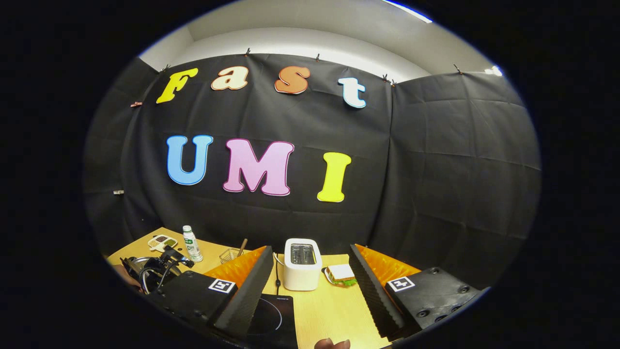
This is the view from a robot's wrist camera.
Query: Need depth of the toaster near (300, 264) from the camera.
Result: It's 41.1 centimeters away.
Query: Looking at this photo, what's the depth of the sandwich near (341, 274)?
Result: Somewhere near 48.1 centimeters.
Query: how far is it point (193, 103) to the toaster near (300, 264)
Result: I'd say 108.8 centimeters.
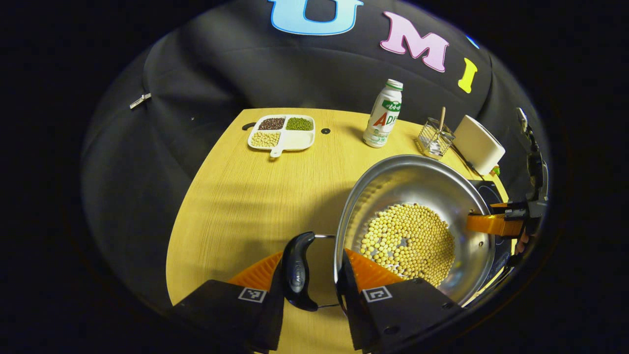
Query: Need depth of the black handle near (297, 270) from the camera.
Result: It's 9.7 centimeters away.
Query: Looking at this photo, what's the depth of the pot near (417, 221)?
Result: Somewhere near 19.9 centimeters.
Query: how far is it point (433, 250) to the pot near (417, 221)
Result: I'd say 6.4 centimeters.
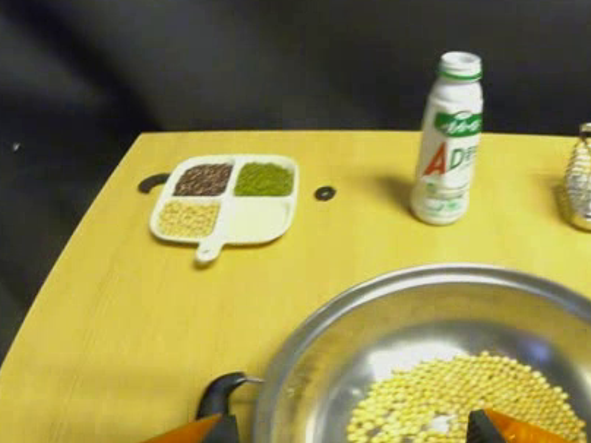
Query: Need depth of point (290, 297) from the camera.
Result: It's 42.5 centimeters away.
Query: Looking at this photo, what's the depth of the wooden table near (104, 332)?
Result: Somewhere near 39.4 centimeters.
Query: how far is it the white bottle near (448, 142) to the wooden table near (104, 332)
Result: I'd say 38.1 centimeters.
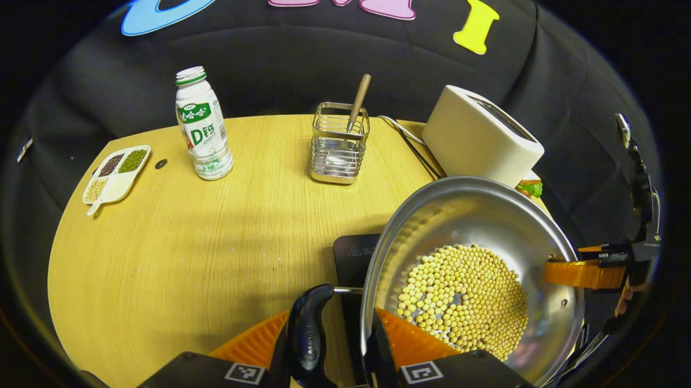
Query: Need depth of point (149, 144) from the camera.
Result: It's 35.3 centimeters away.
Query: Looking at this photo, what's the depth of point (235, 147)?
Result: Somewhere near 37.4 centimeters.
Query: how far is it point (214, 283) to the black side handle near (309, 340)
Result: I'd say 17.2 centimeters.
